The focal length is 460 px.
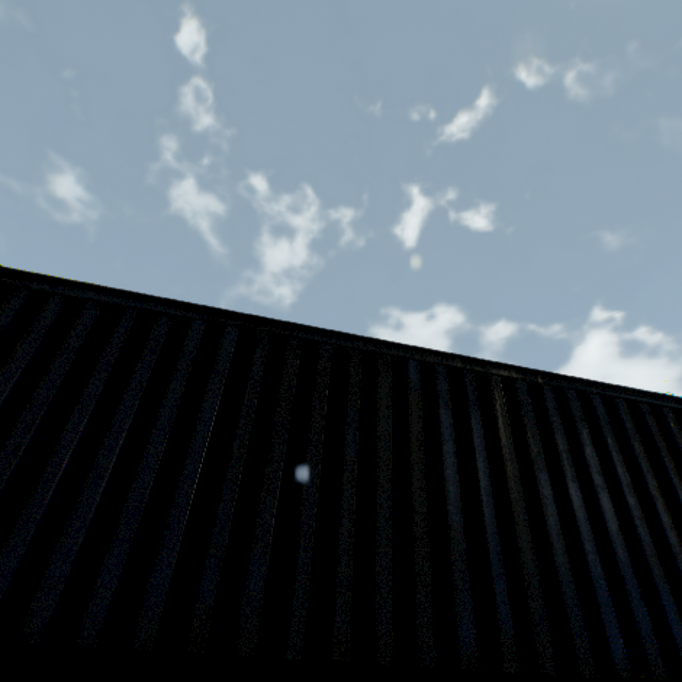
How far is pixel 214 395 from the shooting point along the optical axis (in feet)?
12.9

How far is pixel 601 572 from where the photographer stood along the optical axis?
3593 mm

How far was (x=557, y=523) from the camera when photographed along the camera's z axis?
3.80m

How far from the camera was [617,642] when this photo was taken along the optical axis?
3271 mm

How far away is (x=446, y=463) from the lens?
3.95m

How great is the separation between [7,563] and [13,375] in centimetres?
143

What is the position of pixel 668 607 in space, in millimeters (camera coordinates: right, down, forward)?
(2638, 2147, 3515)

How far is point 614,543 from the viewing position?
3783 millimetres

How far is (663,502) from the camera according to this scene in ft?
13.6

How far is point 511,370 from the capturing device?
4824mm

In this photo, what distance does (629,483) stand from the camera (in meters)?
4.21

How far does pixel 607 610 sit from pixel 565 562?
1.39 feet

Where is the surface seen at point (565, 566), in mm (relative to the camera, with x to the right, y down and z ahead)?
(1809, 1818, 3567)

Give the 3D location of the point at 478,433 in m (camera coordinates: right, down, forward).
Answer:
(1.29, 0.87, 4.23)
